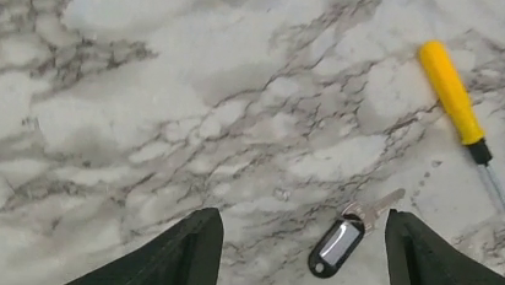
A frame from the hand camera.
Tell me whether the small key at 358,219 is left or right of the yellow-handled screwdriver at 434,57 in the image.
left

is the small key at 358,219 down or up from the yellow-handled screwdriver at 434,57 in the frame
down

